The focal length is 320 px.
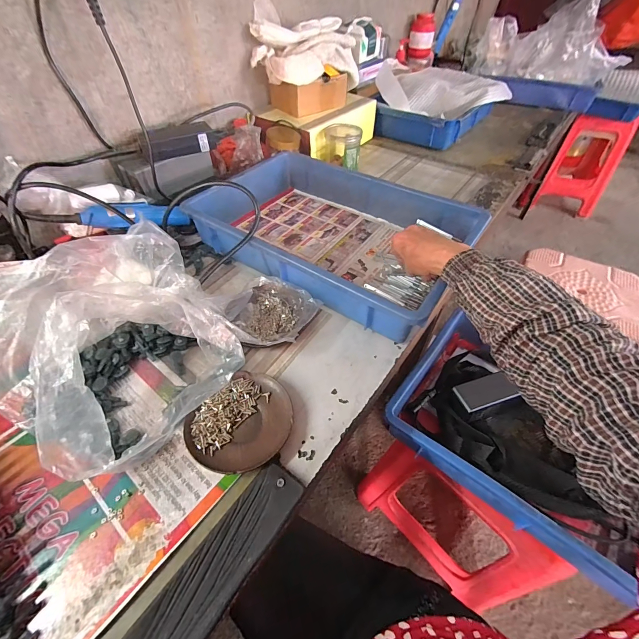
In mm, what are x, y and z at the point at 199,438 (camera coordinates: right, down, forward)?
(-127, 127, 339)

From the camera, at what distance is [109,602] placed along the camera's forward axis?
0.861 ft

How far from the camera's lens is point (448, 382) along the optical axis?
1.822 ft

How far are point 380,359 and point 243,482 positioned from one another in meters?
0.220

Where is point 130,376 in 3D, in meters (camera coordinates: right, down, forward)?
(-0.238, 0.072, 0.403)

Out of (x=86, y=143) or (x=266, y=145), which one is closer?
(x=86, y=143)

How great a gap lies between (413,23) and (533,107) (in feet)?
1.709

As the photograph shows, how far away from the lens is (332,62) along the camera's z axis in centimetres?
72.7

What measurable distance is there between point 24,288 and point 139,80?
1.482 ft

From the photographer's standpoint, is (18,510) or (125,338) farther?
(125,338)

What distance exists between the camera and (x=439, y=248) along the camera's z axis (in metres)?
0.401

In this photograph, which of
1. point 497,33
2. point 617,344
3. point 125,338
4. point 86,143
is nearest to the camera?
point 617,344

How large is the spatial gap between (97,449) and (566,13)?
5.820 ft

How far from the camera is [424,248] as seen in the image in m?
0.416

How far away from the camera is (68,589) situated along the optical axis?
0.269m

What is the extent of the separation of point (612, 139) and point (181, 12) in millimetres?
2110

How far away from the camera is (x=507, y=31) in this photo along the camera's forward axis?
1.179 meters

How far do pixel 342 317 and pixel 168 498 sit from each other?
30.0cm

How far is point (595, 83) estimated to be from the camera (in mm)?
1109

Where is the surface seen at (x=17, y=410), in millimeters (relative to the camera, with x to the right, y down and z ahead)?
(-328, 99, 346)

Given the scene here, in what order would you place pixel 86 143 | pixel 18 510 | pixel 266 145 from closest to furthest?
pixel 18 510 → pixel 86 143 → pixel 266 145

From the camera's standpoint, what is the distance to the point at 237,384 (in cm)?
38.3

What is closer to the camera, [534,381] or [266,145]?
[534,381]
